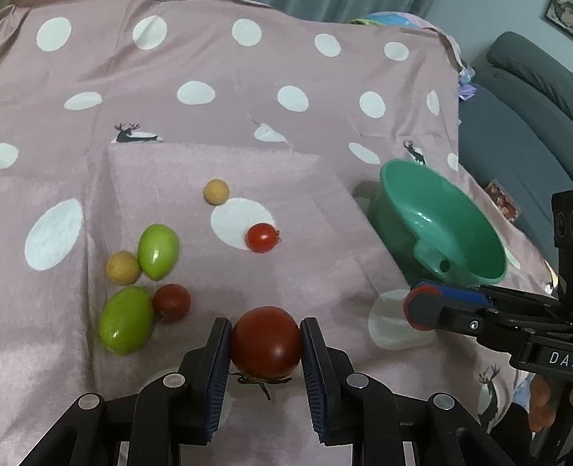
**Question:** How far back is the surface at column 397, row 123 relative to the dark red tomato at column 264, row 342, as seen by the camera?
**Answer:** By about 524 millimeters.

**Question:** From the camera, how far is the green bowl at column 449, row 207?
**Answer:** 395 millimeters, roughly.

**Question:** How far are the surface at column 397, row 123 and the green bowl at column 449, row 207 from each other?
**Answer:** Around 318 millimeters, point to point.

